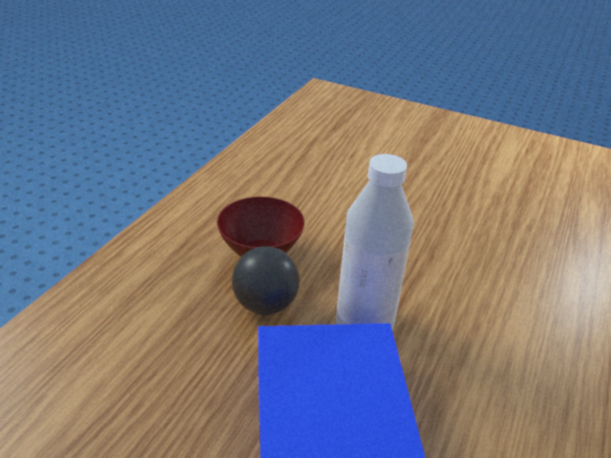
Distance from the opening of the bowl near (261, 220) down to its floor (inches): 1.6
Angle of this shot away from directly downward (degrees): 53
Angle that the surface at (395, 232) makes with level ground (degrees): 67
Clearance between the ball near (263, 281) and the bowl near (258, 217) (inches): 0.2
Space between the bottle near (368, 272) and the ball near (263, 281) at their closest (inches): 1.5
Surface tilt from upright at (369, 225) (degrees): 24
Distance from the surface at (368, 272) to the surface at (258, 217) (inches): 7.9
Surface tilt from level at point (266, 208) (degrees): 65
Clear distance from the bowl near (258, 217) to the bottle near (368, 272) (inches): 2.8
